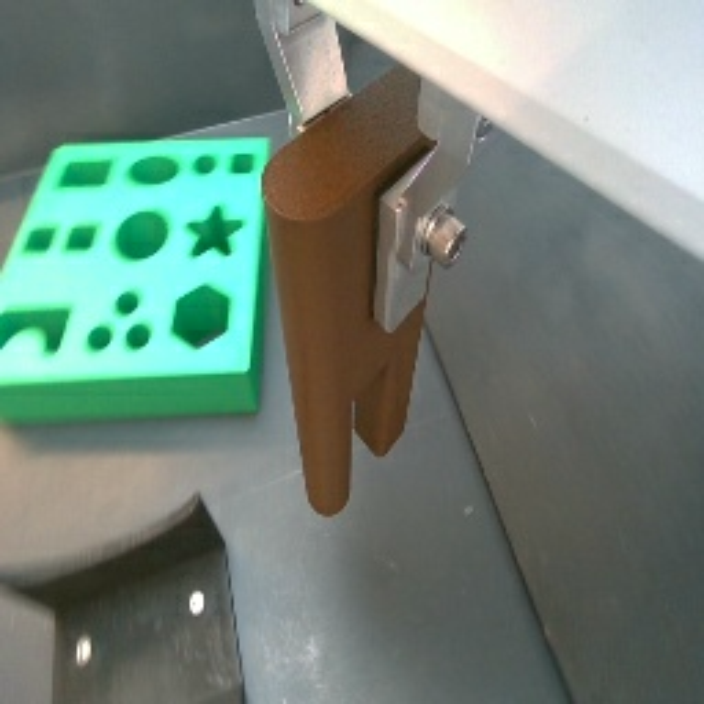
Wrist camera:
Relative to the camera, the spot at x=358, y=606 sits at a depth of 310 mm.
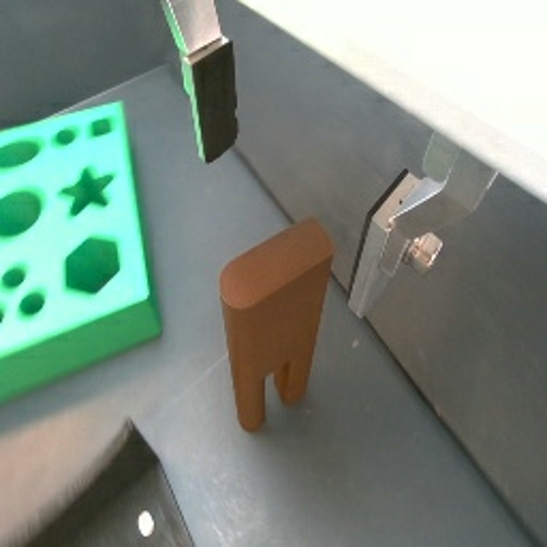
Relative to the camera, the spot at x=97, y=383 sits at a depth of 301 mm.
